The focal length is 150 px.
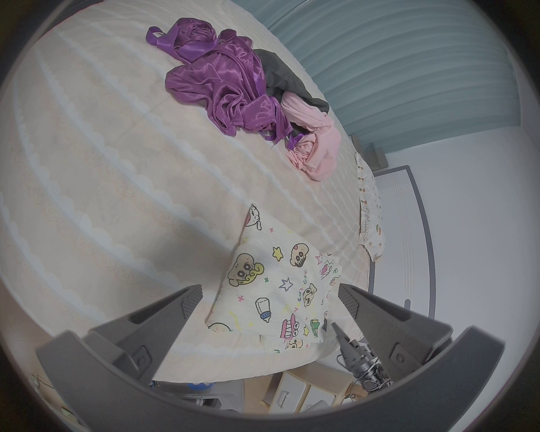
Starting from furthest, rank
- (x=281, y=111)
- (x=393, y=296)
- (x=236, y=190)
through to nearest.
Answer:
(x=393, y=296) → (x=281, y=111) → (x=236, y=190)

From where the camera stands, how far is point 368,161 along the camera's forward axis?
129.3 cm

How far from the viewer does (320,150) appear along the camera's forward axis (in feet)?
1.01

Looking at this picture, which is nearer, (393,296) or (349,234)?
(349,234)

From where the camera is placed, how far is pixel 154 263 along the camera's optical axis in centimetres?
13.1

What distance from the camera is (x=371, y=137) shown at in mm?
1253

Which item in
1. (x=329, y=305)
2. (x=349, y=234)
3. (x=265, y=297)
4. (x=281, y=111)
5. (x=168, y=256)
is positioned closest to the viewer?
(x=168, y=256)

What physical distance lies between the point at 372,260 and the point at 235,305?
1.08 meters

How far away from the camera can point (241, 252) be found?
19.5 cm

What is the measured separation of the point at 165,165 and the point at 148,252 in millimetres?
106

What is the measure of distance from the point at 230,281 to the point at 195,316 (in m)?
0.07

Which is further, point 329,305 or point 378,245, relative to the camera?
point 378,245

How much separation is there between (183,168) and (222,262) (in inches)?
5.42

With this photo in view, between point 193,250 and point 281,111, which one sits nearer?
point 193,250

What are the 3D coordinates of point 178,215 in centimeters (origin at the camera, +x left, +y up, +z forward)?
(11.0, 0.1, 16.0)

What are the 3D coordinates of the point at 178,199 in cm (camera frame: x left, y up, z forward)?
(11.2, 2.0, 16.2)

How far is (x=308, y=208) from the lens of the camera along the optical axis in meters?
0.37

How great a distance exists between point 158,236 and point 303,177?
337 millimetres

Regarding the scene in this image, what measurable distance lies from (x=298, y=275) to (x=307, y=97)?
362 millimetres

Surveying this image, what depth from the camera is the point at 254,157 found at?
260 mm

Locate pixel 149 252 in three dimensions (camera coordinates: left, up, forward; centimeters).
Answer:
(13.1, -4.0, 12.9)

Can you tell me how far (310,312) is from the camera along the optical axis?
0.27 m

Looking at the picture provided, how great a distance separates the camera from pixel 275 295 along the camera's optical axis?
196 mm
